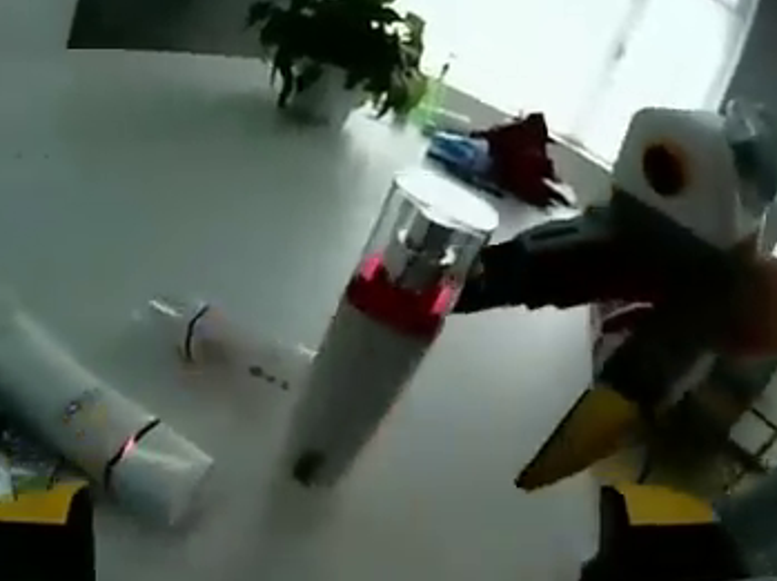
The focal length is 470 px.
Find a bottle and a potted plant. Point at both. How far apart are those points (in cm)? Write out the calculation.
Bottle: at (430, 234), depth: about 15.6 cm
Potted plant: at (341, 52), depth: about 80.8 cm
Offset in the image plane: about 41.2 cm
Depth offset = 80.8 - 15.6 = 65.2 cm
Total distance = sqrt(offset in the image plane^2 + depth offset^2) = sqrt(41.2^2 + 65.2^2) = 77.1 cm
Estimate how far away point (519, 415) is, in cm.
35.4
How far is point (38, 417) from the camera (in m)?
0.18
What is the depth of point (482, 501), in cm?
26.4
